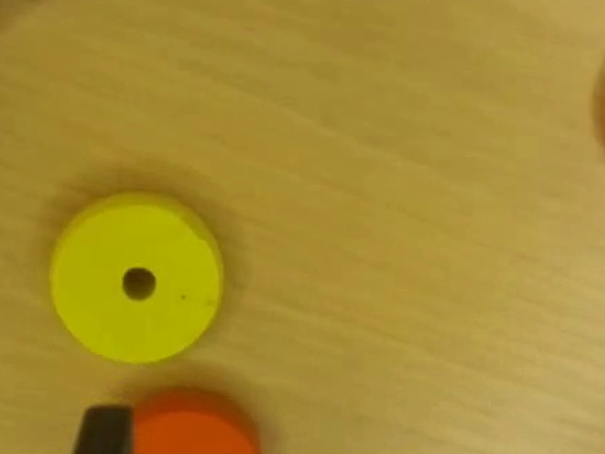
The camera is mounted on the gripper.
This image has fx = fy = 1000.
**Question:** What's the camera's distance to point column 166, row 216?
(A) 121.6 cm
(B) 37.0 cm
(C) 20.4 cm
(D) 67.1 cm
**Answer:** C

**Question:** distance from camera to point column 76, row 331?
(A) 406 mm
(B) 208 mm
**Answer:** B

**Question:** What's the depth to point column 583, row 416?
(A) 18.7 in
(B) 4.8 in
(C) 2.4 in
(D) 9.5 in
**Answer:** D

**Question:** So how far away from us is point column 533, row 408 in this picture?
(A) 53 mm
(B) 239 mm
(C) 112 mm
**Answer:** B

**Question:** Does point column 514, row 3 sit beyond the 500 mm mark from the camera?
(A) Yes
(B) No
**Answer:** B

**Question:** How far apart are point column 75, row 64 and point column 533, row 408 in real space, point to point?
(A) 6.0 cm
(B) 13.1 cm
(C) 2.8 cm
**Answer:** B

